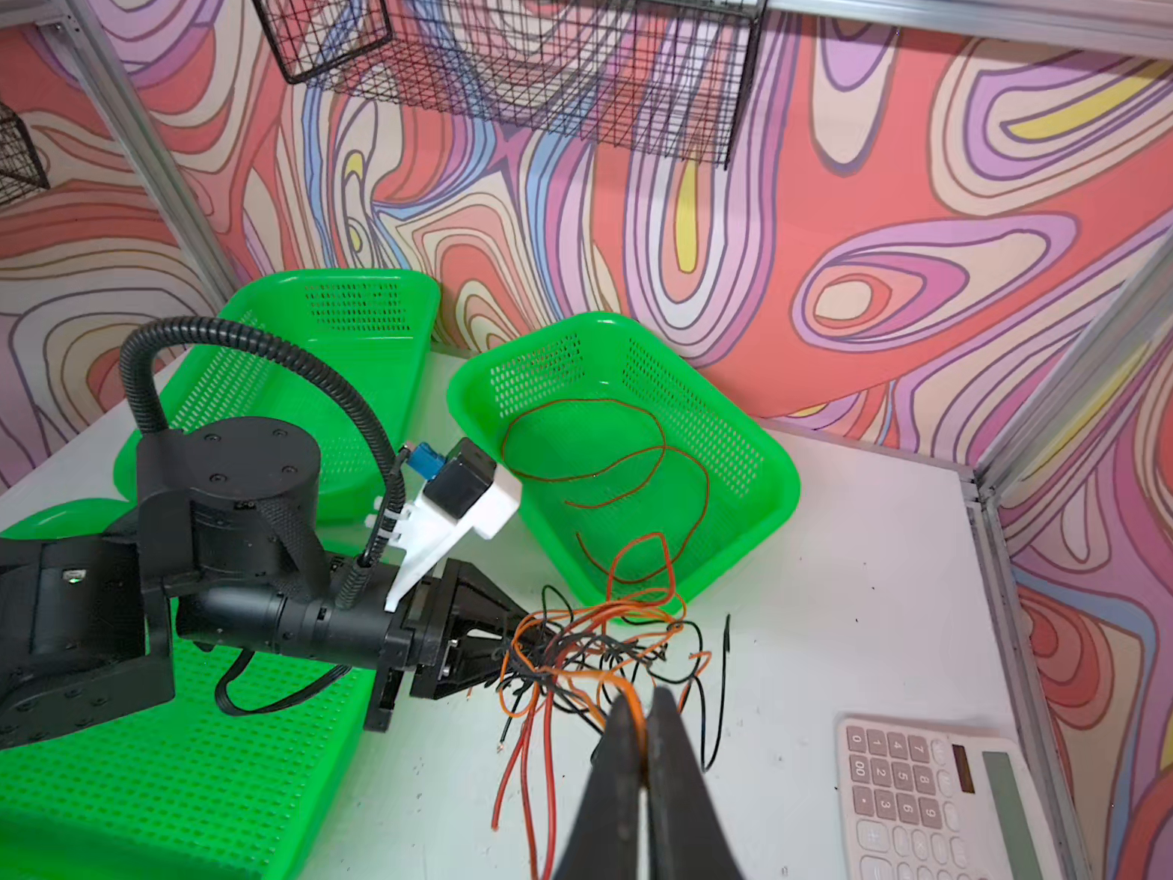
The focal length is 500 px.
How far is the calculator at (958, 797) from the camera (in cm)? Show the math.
Actual span ~ 15.1 cm
Opposite edges: (841, 797), (1038, 797)
Span in pixels = 1038 - 841 = 197 px
Depth = focal length * actual span / span in pixels = 500 * 15.1 / 197 = 38.3 cm
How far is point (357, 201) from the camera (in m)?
0.685
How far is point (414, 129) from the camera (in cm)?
60.2
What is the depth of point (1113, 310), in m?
0.513
